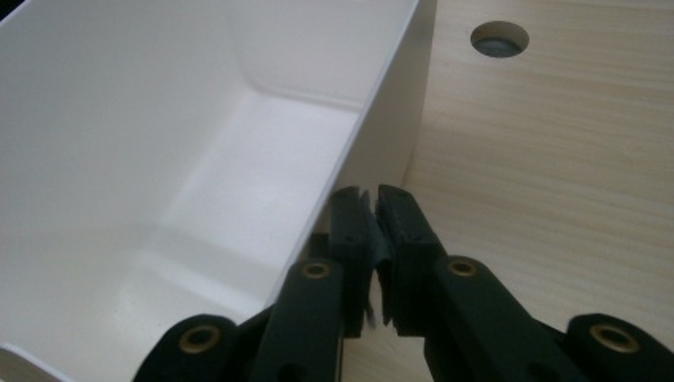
1. The point at (x=53, y=191) from the point at (x=210, y=46), distance (cm)? No need to be exact. Write numbers in words.
fifteen centimetres
2. I want the depth gap: how far behind the point at (x=53, y=191) is the point at (x=428, y=93) (cm)? No need to be exact. Write numbers in words.
eight centimetres
3. What's the distance to the point at (x=407, y=105) from the camera position (cm)? No need to be exact. Write numbers in words.
twenty centimetres
4. Give the range difference of the point at (x=255, y=88) relative to the point at (x=318, y=34). Answer in cm. No need to be exact. Write numbers in words.
four centimetres
5. What's the depth of the point at (x=385, y=338) in this frame (cm)? No need to be exact. Write numbers in words.
twenty centimetres
